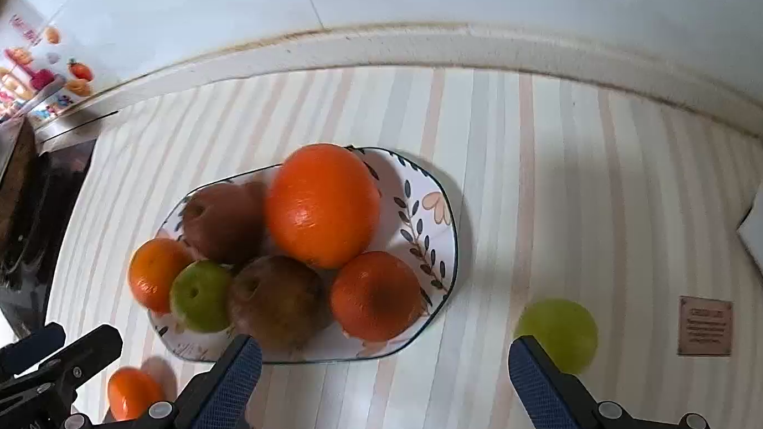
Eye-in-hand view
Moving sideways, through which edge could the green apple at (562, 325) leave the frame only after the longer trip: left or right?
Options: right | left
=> left
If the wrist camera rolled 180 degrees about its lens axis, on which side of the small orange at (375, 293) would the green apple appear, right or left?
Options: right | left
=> left
